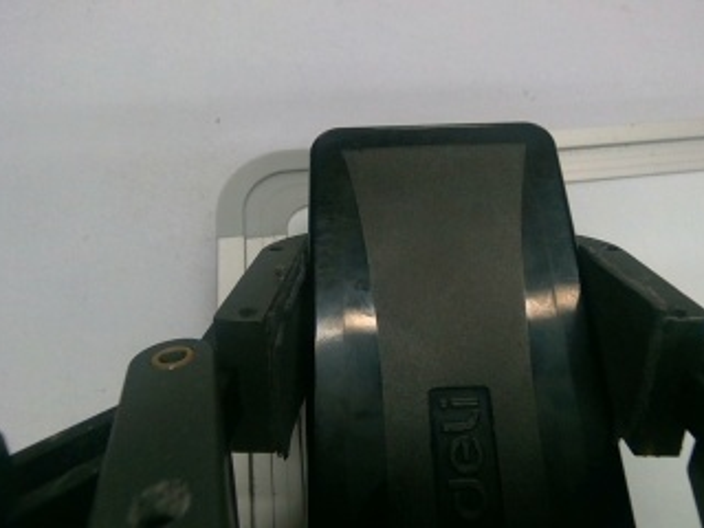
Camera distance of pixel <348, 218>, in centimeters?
8.4 cm
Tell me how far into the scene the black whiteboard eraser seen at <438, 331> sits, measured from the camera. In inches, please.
2.9 in
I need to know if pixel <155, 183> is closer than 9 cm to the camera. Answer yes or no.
no
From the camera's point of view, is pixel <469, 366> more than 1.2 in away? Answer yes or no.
yes
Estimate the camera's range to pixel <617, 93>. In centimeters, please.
15.4 cm
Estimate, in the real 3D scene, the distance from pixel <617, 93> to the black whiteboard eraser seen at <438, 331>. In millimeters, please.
130 mm
